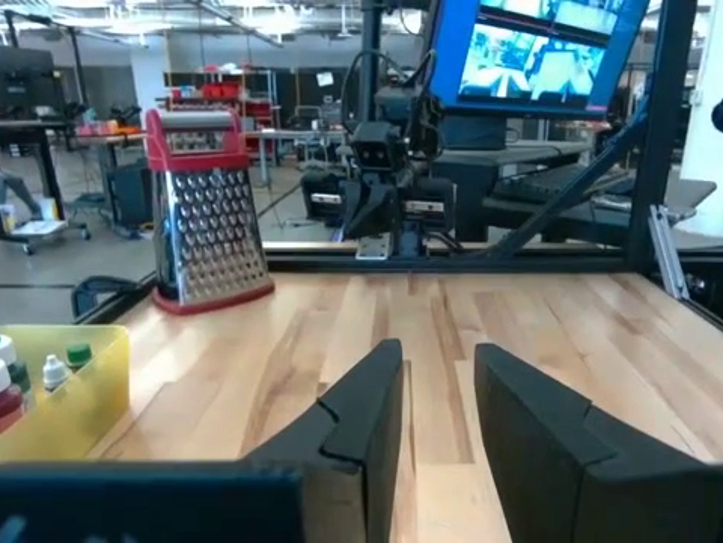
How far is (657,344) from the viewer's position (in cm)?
38.8

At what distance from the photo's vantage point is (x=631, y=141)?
619mm

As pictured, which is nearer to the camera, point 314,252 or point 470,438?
point 470,438

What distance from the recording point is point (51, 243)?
288.4 cm

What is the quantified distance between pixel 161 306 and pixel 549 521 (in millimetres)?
465

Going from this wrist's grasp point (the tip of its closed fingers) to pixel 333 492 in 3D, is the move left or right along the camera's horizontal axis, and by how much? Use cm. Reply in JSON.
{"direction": "left", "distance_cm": 2.0}

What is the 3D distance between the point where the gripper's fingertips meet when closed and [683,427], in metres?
0.287

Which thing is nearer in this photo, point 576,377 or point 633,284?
point 576,377

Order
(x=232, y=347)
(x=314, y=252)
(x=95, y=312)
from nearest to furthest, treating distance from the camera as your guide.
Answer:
1. (x=232, y=347)
2. (x=95, y=312)
3. (x=314, y=252)

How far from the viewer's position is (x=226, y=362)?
0.391 m

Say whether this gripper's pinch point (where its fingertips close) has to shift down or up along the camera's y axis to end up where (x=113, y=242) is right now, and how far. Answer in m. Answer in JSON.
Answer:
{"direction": "up", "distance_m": 0.188}

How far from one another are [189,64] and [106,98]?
25.59 inches

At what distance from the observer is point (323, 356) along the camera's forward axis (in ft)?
1.297

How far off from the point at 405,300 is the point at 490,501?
9.32 inches

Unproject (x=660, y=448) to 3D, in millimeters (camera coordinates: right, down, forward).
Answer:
(38, 23, 59)

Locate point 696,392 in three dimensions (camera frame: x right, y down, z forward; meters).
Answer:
(0.241, 0.087, 0.332)

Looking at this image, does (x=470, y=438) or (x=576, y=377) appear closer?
(x=470, y=438)

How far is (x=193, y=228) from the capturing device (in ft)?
1.659

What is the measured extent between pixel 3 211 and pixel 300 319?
339.7cm

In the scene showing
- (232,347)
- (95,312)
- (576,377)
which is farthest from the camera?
(95,312)

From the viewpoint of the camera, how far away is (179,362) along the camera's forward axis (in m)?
0.394

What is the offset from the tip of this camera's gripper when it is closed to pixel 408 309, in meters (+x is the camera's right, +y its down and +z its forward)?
(0.028, 0.016, 0.349)

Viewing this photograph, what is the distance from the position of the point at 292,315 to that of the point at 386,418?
38.9cm

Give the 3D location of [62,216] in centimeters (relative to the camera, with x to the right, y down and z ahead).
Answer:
(-192.4, -35.4, 326.4)

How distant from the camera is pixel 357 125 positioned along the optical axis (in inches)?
20.36

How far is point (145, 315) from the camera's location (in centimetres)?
46.4

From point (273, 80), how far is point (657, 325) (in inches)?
136.83
